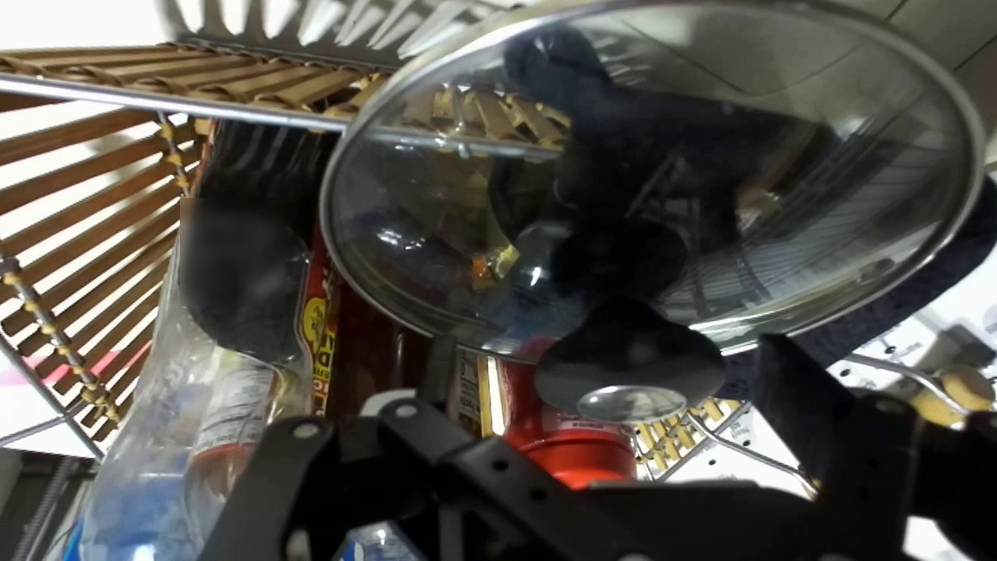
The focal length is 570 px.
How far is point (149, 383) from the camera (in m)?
0.172
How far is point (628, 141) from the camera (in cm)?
15.2
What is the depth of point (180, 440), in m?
0.161
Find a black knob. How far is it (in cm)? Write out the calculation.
Position in the image: (630, 354)
Endpoints: (563, 338), (695, 404)
Apparent size = √((695 − 563)² + (404 − 338)²) = 148 px
Real size ≈ 4.0 cm
Distance from the camera = focal length × real size / apparent size = 570 × 4.0 / 148 = 15.4 cm
